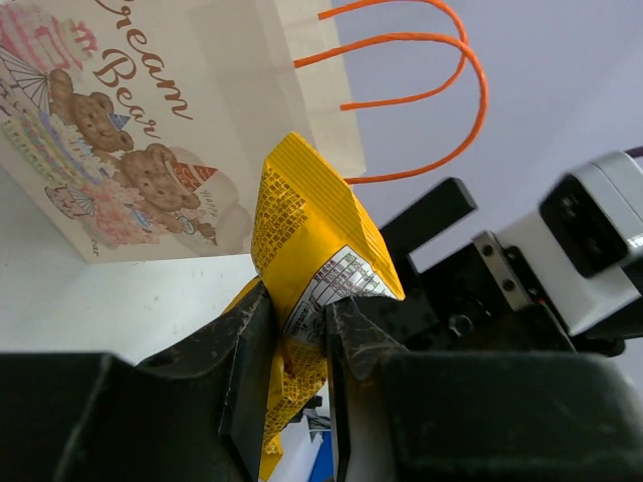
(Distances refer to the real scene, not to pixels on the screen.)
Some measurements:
Prompt: So how far is the spot at pixel x=112, y=218 from the spot at pixel x=185, y=165?
Response: I get 11.1 centimeters.

Prompt: So how far is the spot at pixel x=616, y=192 from the spot at pixel x=246, y=222?
Response: I get 23.0 centimeters.

Prompt: So how far is the spot at pixel x=419, y=22 from the spot at pixel x=397, y=234?
Response: I get 60.6 centimeters.

Prompt: Need depth of the spot at pixel x=112, y=218 from the camera.
Response: Roughly 33.9 centimeters.

Prompt: How far away does the spot at pixel x=185, y=165 sit from the point where this was shot?
Response: About 27.6 centimeters.

Prompt: I need to know if the spot at pixel x=419, y=22 is closer than 40 centimeters to the camera. Write 1 for yes and 0 for no.
Response: 0

Prompt: Does the spot at pixel x=302, y=290 fall at a range of less than 5.4 centimeters from the camera? Write 1 for yes and 0 for no.
Response: 0

